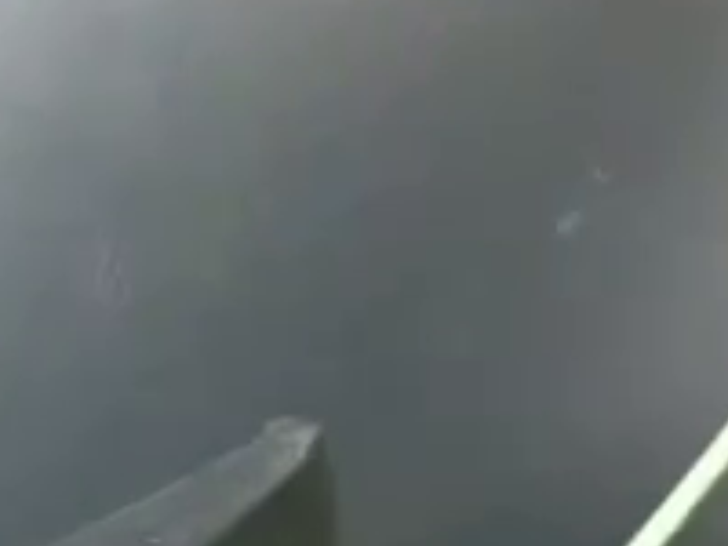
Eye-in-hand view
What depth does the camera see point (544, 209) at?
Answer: Approximately 22.3 cm.
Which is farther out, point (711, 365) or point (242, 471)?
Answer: Point (711, 365).
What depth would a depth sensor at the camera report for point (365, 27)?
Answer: Approximately 23.8 cm.
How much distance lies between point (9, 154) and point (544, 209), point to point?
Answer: Approximately 10.4 cm.
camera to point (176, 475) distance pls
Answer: Approximately 22.6 cm.
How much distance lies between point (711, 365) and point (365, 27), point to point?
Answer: Approximately 9.5 cm.
